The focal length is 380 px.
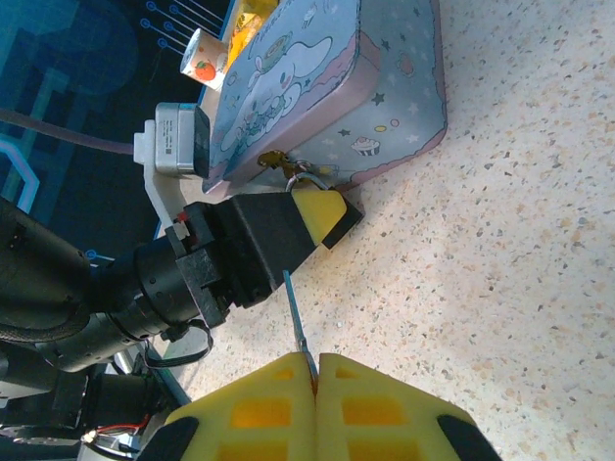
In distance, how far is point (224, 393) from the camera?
0.071 metres

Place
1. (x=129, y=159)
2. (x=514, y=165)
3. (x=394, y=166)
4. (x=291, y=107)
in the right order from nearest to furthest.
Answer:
(x=514, y=165) → (x=291, y=107) → (x=394, y=166) → (x=129, y=159)

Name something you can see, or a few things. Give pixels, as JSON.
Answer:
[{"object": "key", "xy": [294, 317]}]

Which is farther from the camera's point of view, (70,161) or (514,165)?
(70,161)

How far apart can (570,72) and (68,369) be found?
1.030 feet

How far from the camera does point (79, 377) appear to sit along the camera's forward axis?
15.53 inches

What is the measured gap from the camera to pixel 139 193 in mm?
746

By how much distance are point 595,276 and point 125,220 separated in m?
0.752

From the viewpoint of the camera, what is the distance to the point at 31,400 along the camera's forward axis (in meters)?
0.360

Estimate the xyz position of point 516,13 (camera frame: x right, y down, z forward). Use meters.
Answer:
(0.111, -0.115, 0.200)

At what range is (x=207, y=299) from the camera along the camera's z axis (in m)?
0.200

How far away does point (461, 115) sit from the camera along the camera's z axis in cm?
21.0

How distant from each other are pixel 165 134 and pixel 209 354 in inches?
9.20

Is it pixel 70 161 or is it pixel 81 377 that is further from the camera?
pixel 70 161

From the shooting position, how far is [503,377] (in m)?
0.153

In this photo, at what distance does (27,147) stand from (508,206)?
0.746 metres

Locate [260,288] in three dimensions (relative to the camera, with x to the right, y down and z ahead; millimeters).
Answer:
(-27, 33, 221)

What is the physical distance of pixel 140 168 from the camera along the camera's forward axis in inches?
29.33
